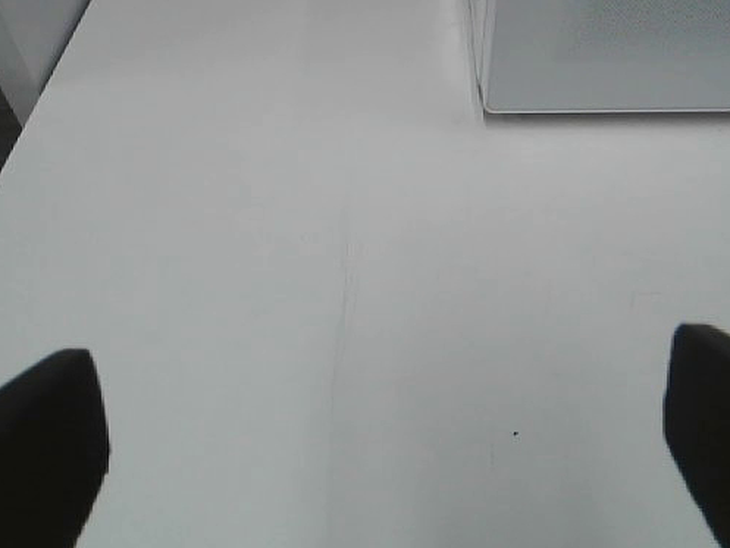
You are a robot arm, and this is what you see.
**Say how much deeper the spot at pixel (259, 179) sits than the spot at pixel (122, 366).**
8.5 cm

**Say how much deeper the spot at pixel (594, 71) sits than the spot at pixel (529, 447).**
10.2 cm

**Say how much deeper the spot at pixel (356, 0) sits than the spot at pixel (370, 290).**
19.3 cm

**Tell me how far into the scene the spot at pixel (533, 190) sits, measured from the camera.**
49.7 cm

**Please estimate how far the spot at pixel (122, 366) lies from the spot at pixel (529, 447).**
23.4 cm

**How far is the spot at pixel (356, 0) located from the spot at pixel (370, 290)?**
32.5 cm

